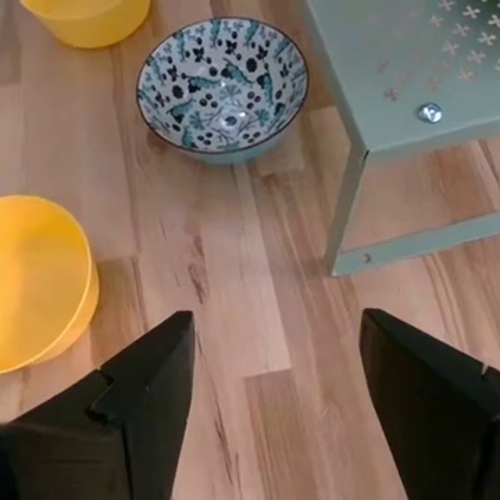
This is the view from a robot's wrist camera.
The yellow bowl seen at <4, 286> is the destination. Which way should the patterned bowl seen at <224, 75> be pushed: left or right?

Left

Is the yellow bowl seen at <4, 286> located up or down from the patterned bowl seen at <224, 75>, as seen in the picture?

Down

